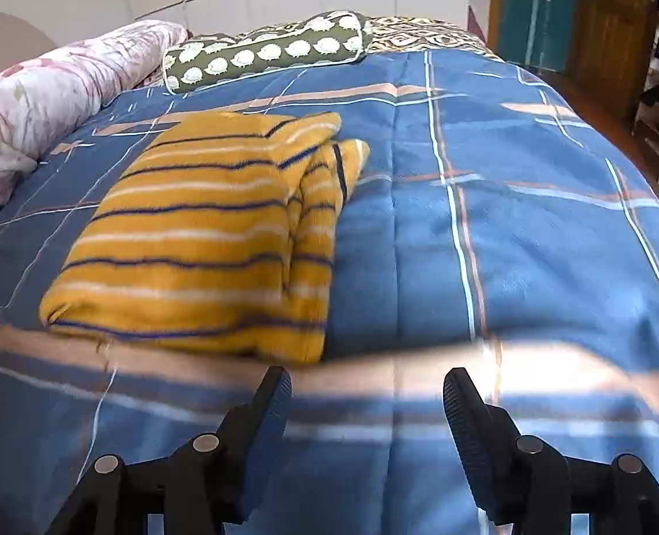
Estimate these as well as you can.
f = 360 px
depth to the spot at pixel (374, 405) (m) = 0.167
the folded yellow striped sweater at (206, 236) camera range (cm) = 21.1
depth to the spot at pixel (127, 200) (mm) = 229
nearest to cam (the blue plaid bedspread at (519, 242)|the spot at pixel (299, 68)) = blue plaid bedspread at (519, 242)
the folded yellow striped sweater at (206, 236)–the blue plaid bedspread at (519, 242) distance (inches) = 8.3
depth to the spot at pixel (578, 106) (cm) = 180.4
